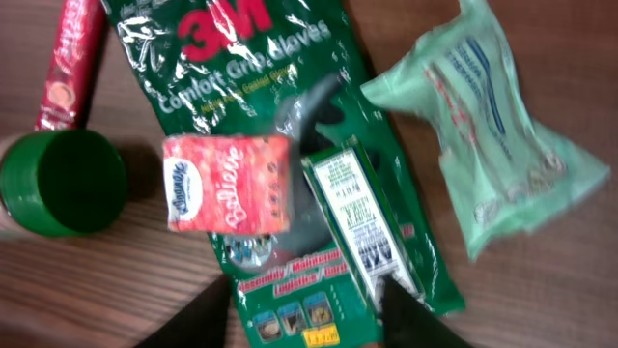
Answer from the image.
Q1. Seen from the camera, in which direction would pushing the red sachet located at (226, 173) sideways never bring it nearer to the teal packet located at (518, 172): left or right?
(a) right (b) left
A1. b

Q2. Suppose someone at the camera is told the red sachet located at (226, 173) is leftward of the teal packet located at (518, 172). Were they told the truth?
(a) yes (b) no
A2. a

